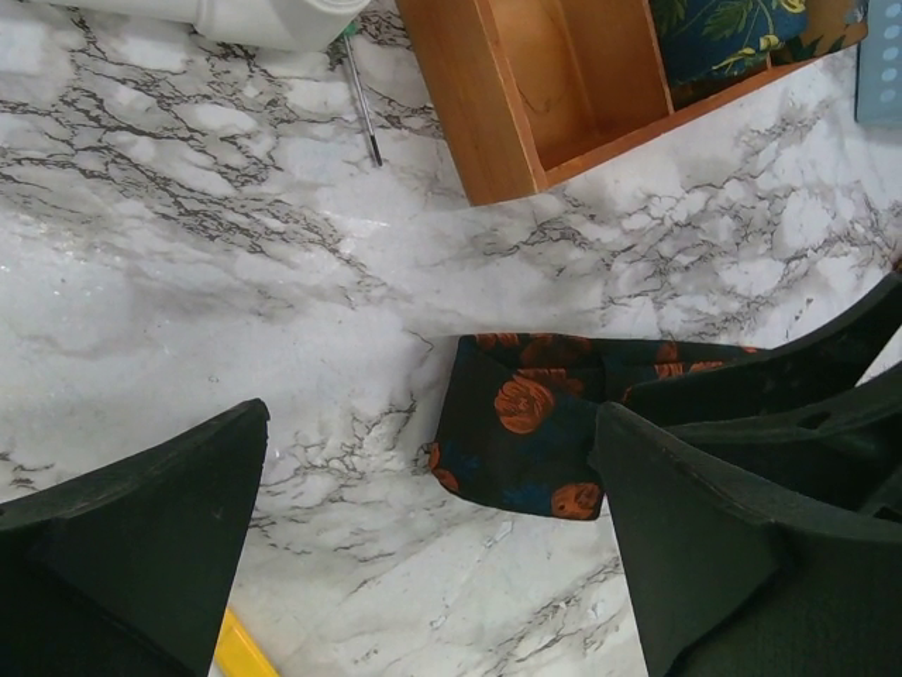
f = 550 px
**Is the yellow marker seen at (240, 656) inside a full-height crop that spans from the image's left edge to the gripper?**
yes

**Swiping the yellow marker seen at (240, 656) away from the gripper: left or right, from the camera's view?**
left

